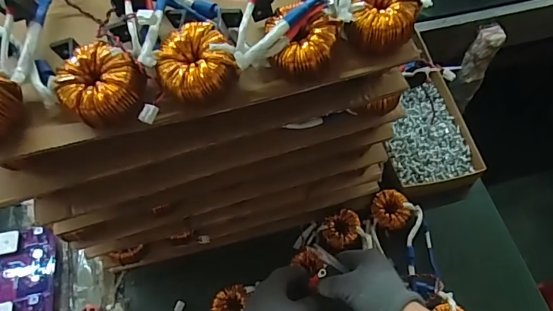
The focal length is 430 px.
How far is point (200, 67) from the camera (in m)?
0.321
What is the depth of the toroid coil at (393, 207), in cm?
63.4
